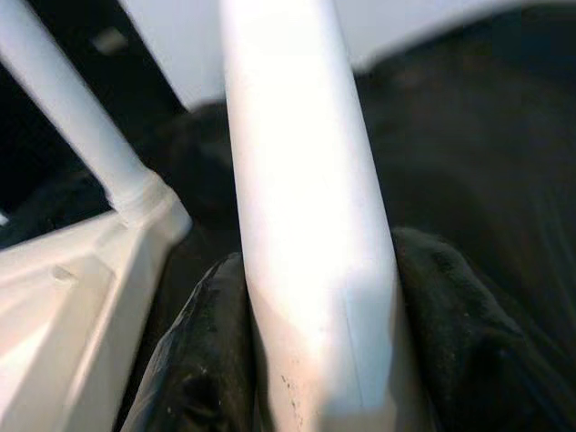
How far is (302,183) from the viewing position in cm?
7.8

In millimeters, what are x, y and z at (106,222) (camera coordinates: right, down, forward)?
(-162, 6, 329)

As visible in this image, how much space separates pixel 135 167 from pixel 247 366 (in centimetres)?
28.8

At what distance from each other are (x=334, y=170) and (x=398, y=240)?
0.021 m

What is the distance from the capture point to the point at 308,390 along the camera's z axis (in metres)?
0.065

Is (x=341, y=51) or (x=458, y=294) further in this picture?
(x=341, y=51)

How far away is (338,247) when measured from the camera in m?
0.073

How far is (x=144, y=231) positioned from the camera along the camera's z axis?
30.6 cm

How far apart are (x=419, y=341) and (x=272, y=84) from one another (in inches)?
2.50

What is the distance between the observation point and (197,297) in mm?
73

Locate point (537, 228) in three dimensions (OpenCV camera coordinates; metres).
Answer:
(0.176, 0.009, 0.259)

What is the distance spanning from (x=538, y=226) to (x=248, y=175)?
0.841 feet

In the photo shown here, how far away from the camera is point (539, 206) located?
27.1 centimetres

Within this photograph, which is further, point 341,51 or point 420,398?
point 341,51

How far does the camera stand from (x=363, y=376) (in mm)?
65

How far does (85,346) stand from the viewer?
22.5 centimetres

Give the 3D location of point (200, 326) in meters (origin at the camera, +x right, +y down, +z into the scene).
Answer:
(-0.015, 0.019, 0.064)

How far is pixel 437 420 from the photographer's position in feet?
0.215

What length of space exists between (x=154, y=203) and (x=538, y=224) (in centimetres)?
30.4

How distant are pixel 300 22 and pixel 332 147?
0.035 meters
